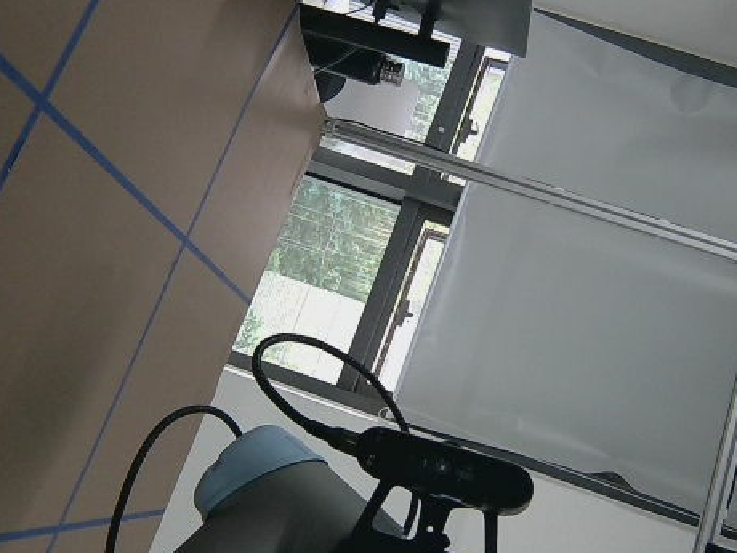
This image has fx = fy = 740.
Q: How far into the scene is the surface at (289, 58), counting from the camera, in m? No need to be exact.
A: 1.18 m.
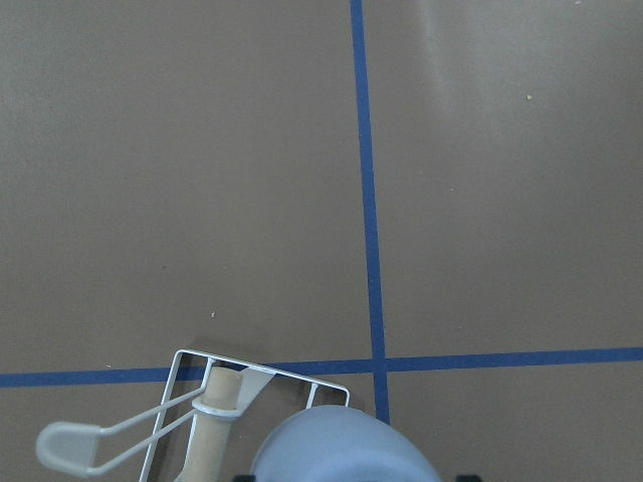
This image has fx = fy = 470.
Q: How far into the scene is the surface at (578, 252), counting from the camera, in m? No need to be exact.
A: 0.37 m.
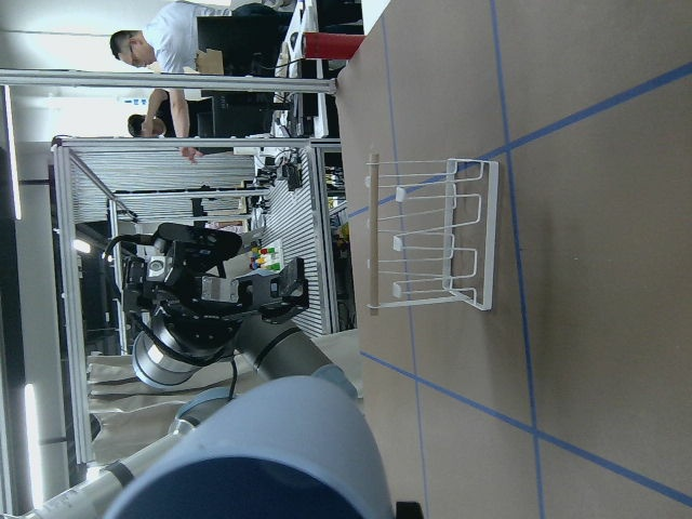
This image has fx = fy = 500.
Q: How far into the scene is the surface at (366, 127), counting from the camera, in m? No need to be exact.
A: 1.26 m.
